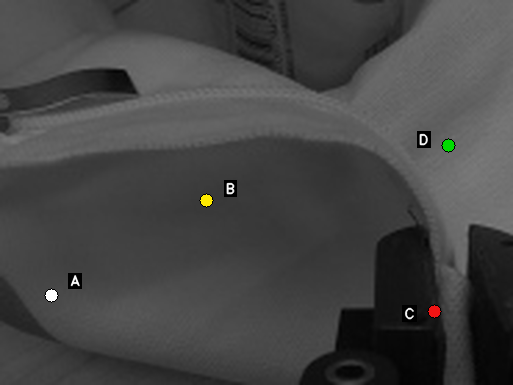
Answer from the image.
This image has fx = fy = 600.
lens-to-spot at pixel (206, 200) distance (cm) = 10.1
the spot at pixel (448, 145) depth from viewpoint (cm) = 13.7
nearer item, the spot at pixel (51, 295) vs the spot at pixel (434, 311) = spot at pixel (434, 311)
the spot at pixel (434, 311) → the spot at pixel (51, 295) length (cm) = 6.5
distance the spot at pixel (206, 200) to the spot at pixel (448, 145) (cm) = 6.5
